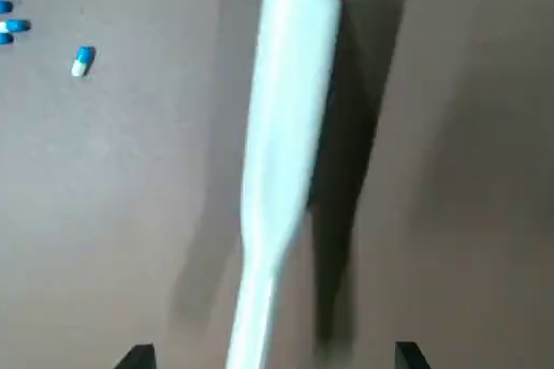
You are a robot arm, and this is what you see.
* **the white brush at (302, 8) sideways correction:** right 0.8 cm
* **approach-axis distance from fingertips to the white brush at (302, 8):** 6.9 cm
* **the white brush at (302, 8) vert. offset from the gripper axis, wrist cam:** up 14.5 cm
